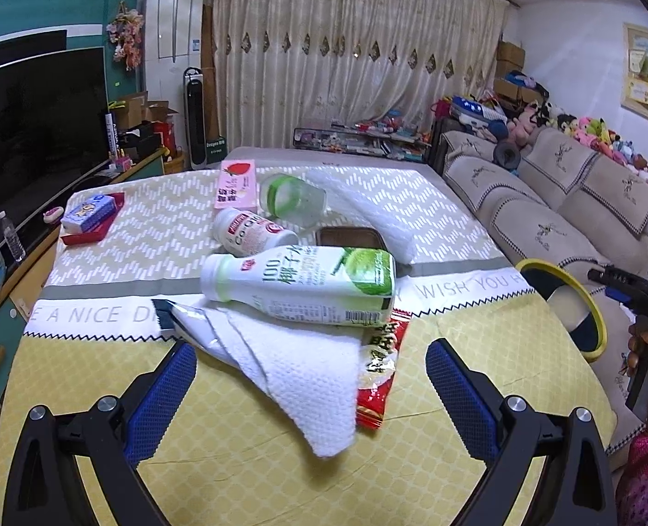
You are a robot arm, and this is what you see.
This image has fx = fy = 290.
From the viewpoint of this photo, the surface at (504,170) is 166.2 cm away.
The distance between the lens and the surface at (276,405) is 17.3 cm.
Seen from the camera, of the surface at (489,359) and the cluttered table at pixel (227,479) the further one is the surface at (489,359).
In camera coordinates, the surface at (191,211) has a depth of 35.7 cm.
The surface at (238,163) sits 37.1 cm from the camera.
